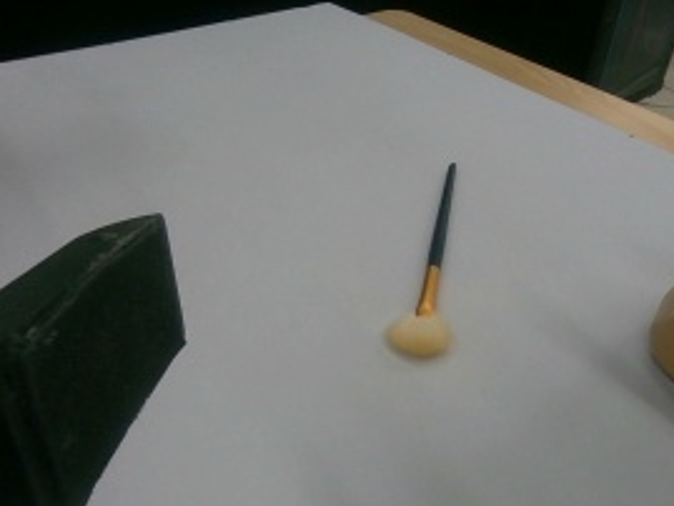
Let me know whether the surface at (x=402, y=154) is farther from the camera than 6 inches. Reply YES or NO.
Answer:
YES
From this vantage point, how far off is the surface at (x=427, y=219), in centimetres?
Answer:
32.1 centimetres
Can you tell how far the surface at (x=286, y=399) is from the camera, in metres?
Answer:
0.232 metres
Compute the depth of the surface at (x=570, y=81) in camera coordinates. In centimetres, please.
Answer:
52.0 centimetres
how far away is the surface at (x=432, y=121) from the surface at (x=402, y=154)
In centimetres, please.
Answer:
5.6 centimetres
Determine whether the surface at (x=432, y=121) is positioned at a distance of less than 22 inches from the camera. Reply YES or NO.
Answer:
YES
